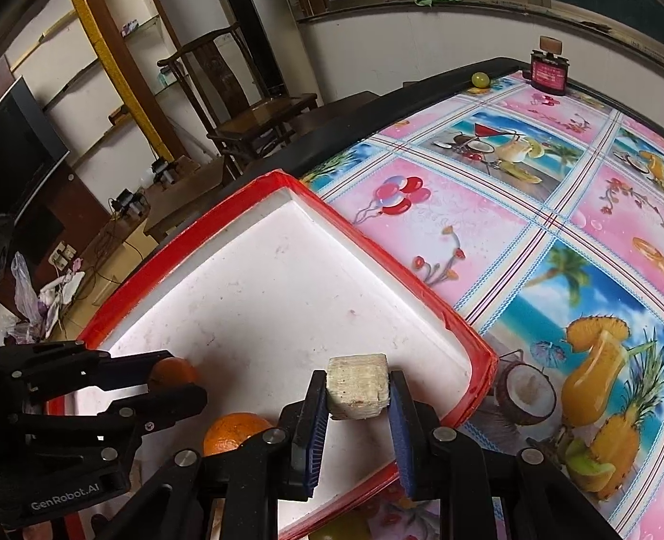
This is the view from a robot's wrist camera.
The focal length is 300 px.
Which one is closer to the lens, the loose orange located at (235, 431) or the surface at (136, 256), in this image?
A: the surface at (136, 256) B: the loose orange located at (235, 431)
B
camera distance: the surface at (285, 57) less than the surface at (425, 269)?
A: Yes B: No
B
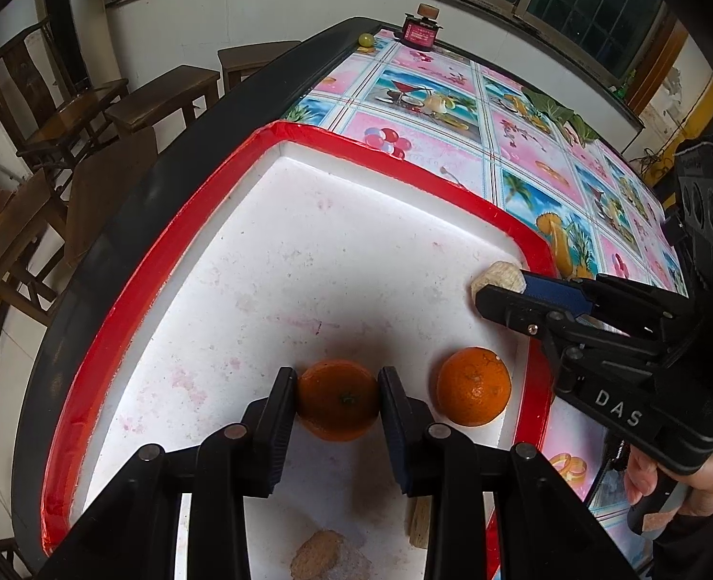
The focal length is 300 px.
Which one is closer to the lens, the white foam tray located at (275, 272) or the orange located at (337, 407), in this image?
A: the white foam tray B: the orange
B
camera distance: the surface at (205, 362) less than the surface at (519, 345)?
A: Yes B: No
A
